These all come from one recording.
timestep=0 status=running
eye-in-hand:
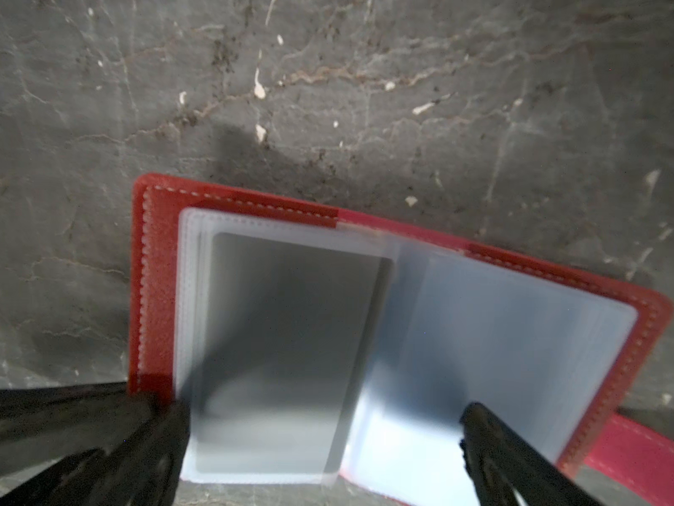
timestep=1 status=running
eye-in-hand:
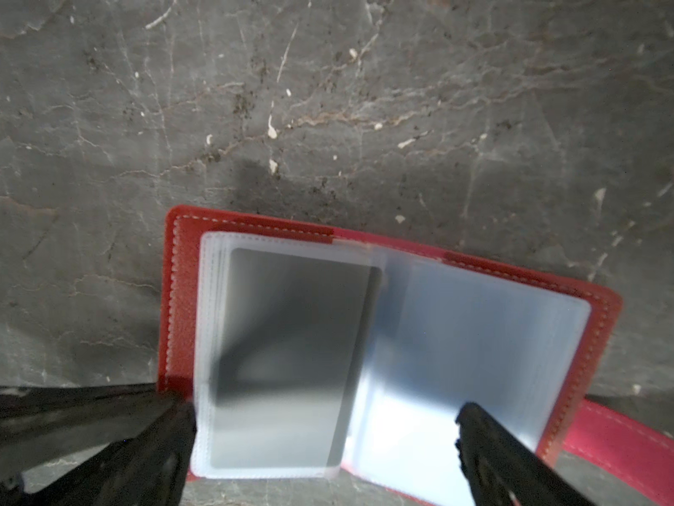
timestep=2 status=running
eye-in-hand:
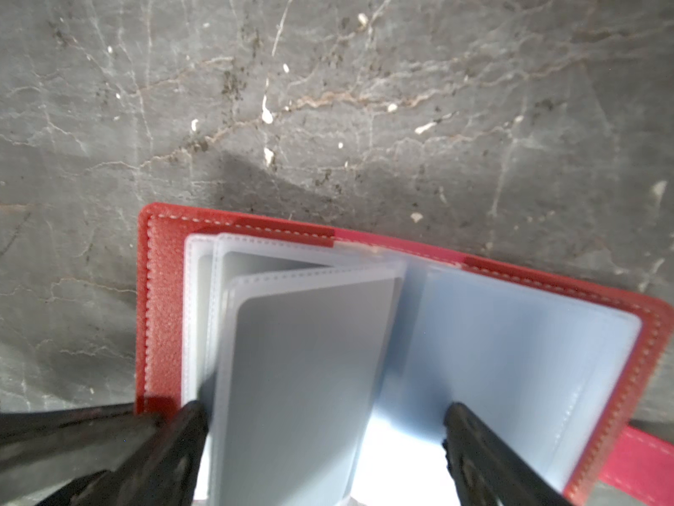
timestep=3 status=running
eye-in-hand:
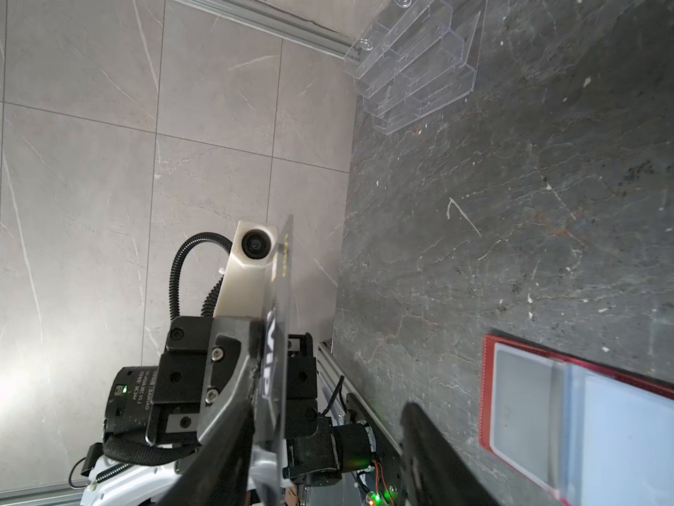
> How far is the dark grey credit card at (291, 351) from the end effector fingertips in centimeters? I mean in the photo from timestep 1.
Something like 2.3 cm.
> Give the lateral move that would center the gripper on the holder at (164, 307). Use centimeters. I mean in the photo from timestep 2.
Best guess: 5.0 cm to the left.
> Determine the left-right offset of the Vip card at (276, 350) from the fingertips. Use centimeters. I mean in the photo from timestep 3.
1.8 cm to the left to line up with the Vip card at (276, 350).
